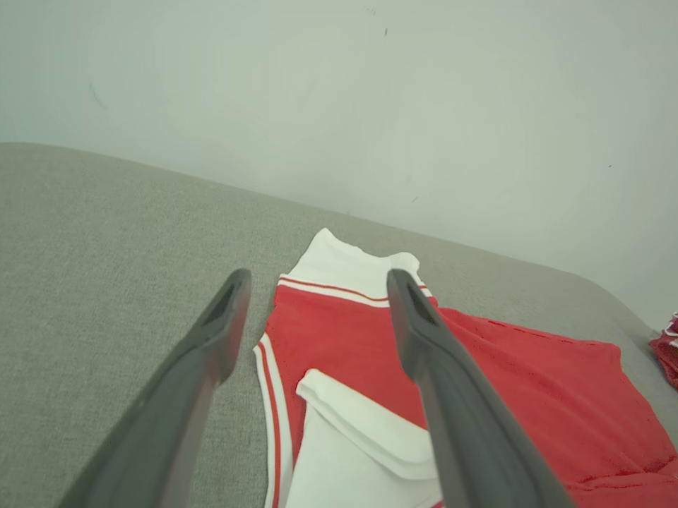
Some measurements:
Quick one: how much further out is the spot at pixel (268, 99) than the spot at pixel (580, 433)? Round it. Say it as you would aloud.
Nine inches

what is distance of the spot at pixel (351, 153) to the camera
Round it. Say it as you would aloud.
Twenty-four inches

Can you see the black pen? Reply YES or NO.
NO

